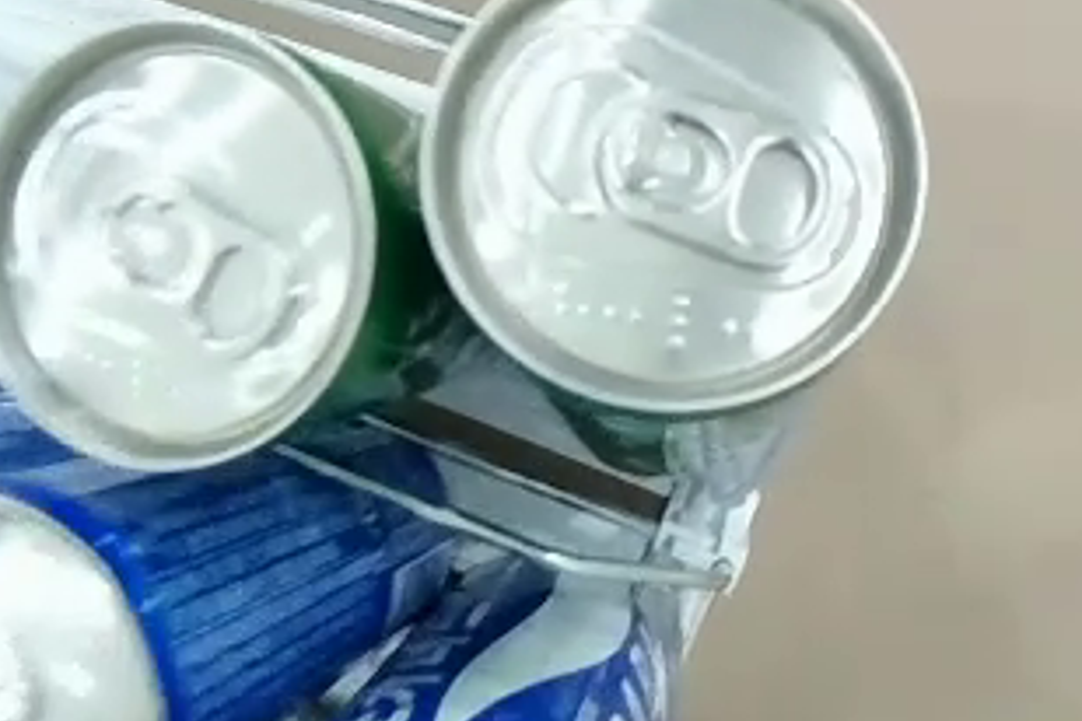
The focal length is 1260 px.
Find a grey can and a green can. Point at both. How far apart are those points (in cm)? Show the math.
Grey can: at (670, 148), depth ≈ 12.4 cm
Green can: at (197, 243), depth ≈ 13.9 cm
Difference across the image ≈ 5.2 cm
Depth difference = 13.9 - 12.4 = 1.5 cm
Distance = √(difference across the image² + depth difference²) = √(5.2² + 1.5²) = 5.4 cm
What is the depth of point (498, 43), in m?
0.128
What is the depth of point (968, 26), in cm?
24.5
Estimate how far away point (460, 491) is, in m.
0.277
